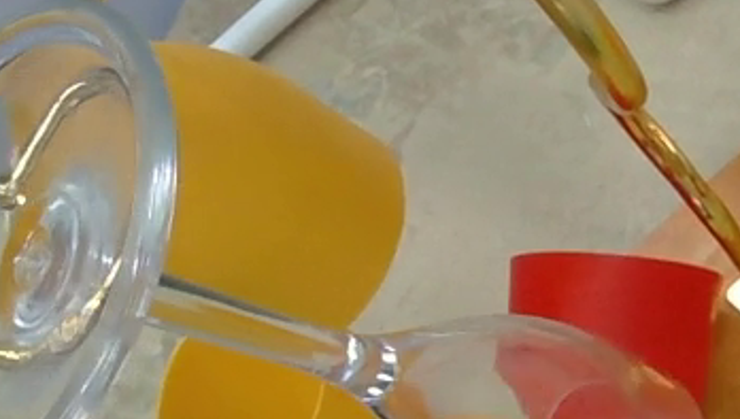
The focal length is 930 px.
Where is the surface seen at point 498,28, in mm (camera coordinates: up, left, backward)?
(106, -77, -562)

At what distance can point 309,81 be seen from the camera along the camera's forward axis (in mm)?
648

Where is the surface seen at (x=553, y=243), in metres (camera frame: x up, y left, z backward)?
(-0.018, -0.095, -0.474)

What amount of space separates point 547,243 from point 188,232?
267 mm

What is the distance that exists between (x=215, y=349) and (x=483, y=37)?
28.6 centimetres

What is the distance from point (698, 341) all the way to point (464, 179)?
0.212 metres

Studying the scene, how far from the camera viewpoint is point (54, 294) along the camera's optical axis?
125mm

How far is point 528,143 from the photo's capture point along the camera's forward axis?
1.680ft

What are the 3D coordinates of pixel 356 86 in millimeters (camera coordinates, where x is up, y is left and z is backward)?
(78, 8, -618)

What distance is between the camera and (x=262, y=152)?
269 mm

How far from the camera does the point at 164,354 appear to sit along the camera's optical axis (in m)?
0.624

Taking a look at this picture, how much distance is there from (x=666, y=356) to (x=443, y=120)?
0.257 meters

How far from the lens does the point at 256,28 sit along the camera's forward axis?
0.673 meters

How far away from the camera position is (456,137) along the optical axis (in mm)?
547

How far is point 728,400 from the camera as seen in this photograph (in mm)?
363

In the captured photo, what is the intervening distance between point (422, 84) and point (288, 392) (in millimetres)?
261

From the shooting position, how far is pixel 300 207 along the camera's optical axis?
0.273 meters
